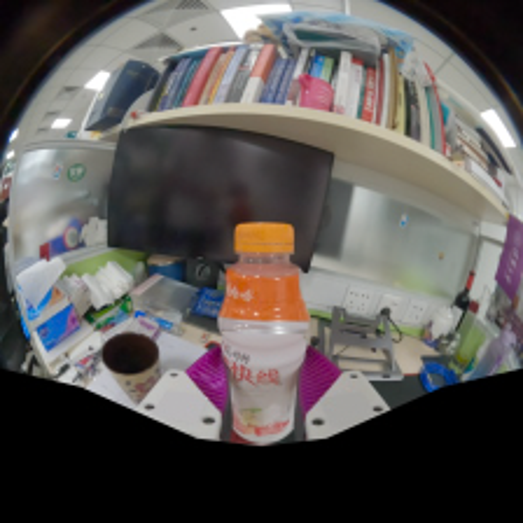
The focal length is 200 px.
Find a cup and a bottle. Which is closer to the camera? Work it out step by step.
Cup: at (134, 360), depth: about 25.2 cm
Bottle: at (265, 318), depth: about 9.9 cm
Comparison: 9.9 < 25.2
Closer: bottle
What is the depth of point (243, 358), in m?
0.100
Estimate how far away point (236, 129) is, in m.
0.391
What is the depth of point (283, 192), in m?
0.456
